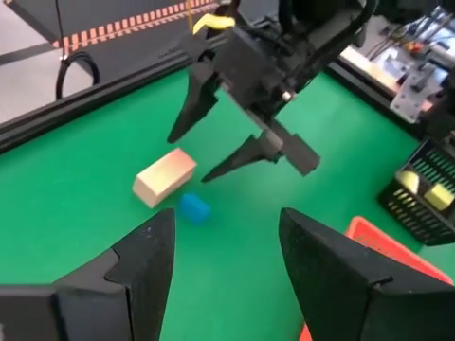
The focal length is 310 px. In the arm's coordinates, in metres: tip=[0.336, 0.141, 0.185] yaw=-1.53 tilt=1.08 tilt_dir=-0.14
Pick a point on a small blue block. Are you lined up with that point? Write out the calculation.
Small blue block: at (194, 208)
Spot straight below the gripper: (142, 339)
Error right in the picture ≈ 0.035 m
Error up in the picture ≈ 0.114 m
Picture right, in the arm's axes = (cos(yaw), sin(yaw)) = (cos(-1.53), sin(-1.53)) = (0.041, -0.999)
Picture up, in the arm's axes = (-sin(yaw), cos(yaw)) = (0.999, 0.041)
Move = error right * picture right + error up * picture up = 0.035 * (0.041, -0.999) + 0.114 * (0.999, 0.041) = (0.115, -0.030) m
Target = tip + move = (0.336, 0.141) + (0.115, -0.030) = (0.451, 0.111) m
Distance to move = sqrt(0.115^2 + (-0.030)^2) = 0.119 m
Lined up (within 0.02 m)? 0.119 >= 0.02, so no
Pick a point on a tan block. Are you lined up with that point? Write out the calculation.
Tan block: at (170, 171)
Spot straight below the gripper: (142, 339)
Error right in the picture ≈ 0.005 m
Error up in the picture ≈ 0.148 m
Picture right, in the arm's axes = (cos(yaw), sin(yaw)) = (cos(-1.53), sin(-1.53)) = (0.041, -0.999)
Picture up, in the arm's axes = (-sin(yaw), cos(yaw)) = (0.999, 0.041)
Move = error right * picture right + error up * picture up = 0.005 * (0.041, -0.999) + 0.148 * (0.999, 0.041) = (0.148, 0.001) m
Target = tip + move = (0.336, 0.141) + (0.148, 0.001) = (0.484, 0.142) m
Distance to move = sqrt(0.148^2 + 0.001^2) = 0.148 m
Lined up (within 0.02 m)? 0.148 >= 0.02, so no
